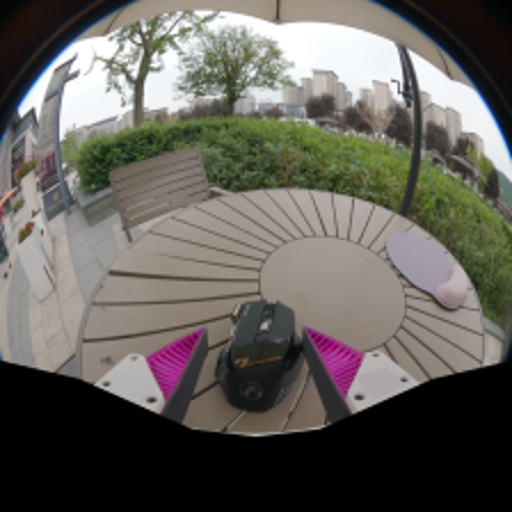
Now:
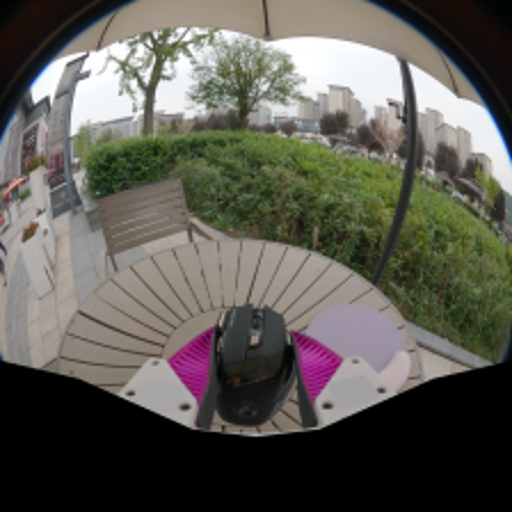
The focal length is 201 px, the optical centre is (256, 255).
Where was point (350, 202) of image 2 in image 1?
[357, 172]
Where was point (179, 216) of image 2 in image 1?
[199, 184]
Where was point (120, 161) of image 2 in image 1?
[114, 151]
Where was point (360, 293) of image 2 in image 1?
[407, 227]
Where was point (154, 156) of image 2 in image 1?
[149, 145]
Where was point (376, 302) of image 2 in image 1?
[420, 234]
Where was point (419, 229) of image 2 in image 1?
[422, 195]
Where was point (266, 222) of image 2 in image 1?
hidden
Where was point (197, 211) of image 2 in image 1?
hidden
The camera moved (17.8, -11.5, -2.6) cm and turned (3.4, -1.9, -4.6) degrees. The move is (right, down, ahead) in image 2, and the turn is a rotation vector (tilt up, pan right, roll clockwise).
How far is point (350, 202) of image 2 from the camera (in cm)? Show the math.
Same point in image 1: (357, 172)
Lens distortion: too large to triangulate
Estimated depth ≈ 143.8 cm
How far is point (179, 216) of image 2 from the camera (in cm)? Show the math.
Same point in image 1: (199, 184)
Lens distortion: too large to triangulate
Estimated depth ≈ 101.2 cm
